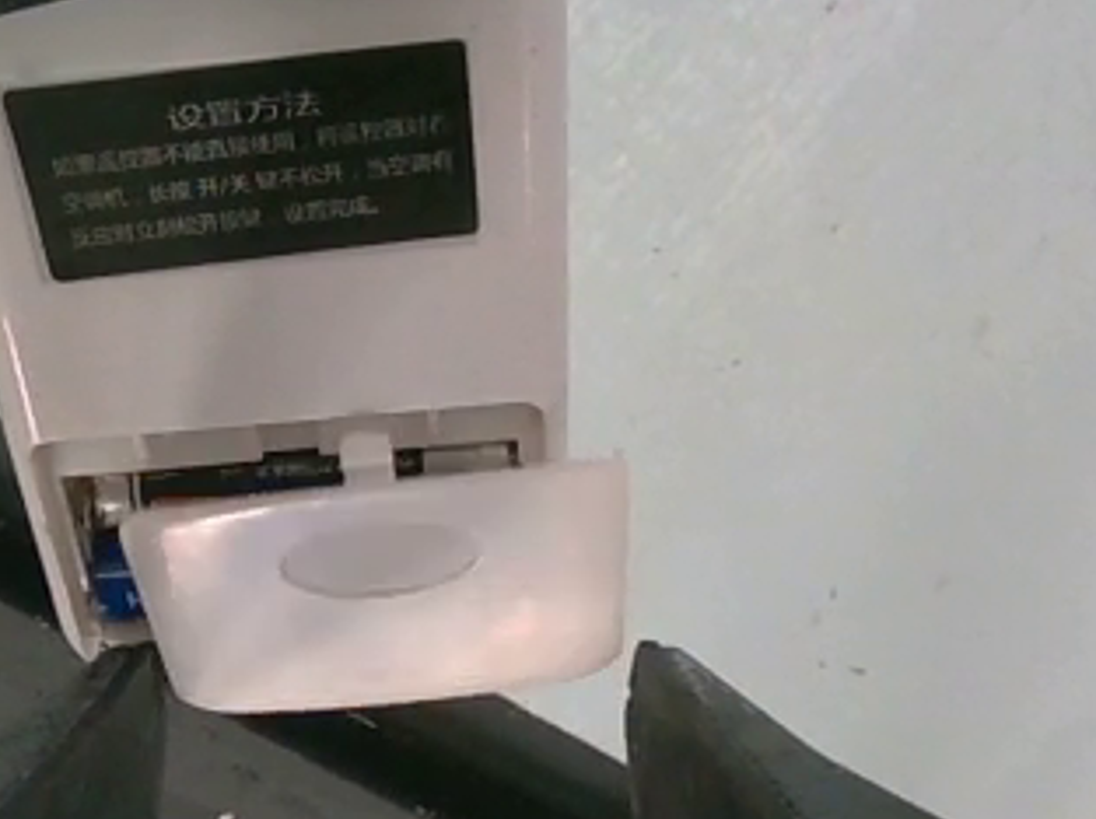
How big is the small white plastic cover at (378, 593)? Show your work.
Physical size: about 4.6 cm
Endpoints: (150, 620), (623, 566)
Size in the image = sqrt((623 - 150)^2 + (620 - 566)^2) = 476 px
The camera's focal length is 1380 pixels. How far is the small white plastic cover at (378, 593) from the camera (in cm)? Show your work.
Distance from the camera = focal length * physical size / size in the image = 1380 * 4.6 / 476 = 13.3 cm
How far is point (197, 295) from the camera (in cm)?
11.8
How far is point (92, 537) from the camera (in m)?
0.135
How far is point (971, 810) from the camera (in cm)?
35.7
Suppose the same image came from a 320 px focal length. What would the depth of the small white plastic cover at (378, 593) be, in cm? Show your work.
Distance from the camera = focal length * physical size / size in the image = 320 * 4.6 / 476 = 3.1 cm
